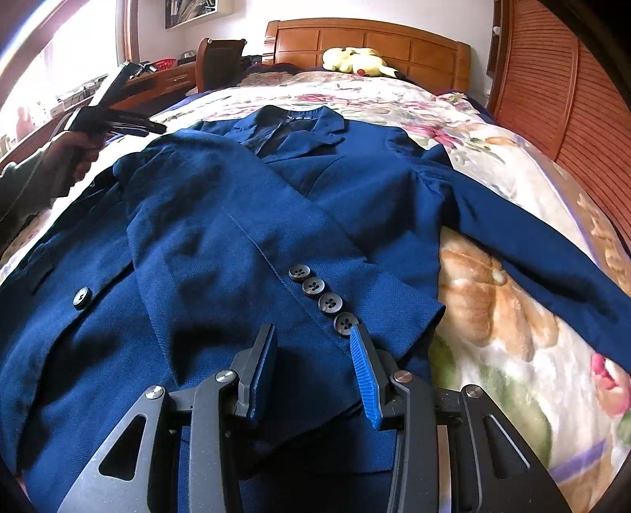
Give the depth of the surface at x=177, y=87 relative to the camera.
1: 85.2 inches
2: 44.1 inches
2
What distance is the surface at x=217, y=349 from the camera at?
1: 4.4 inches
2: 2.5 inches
1
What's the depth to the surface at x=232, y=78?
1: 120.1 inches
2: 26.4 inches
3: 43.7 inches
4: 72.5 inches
3
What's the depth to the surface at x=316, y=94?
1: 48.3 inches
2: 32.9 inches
2
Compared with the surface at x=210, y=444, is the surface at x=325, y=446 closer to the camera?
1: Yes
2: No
2
